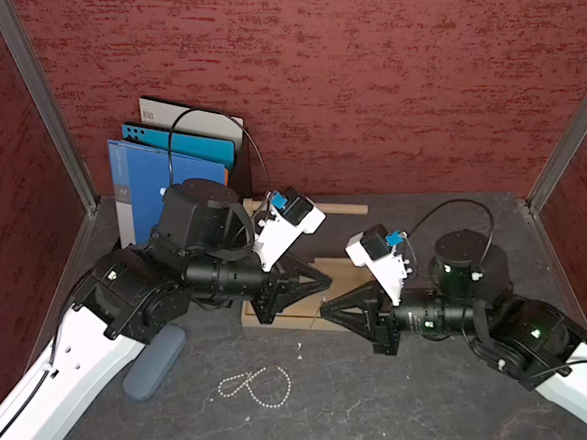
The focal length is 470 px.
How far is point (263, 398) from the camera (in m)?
0.898
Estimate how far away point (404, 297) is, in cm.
55.7
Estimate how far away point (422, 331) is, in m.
0.551
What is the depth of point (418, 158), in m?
1.171
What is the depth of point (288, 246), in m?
0.513
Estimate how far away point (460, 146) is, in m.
1.139
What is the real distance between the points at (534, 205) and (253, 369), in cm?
87.4
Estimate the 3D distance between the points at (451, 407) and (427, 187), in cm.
58.9
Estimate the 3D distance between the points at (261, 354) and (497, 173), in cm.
76.5
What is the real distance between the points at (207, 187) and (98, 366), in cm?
19.6
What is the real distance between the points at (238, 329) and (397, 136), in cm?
58.4
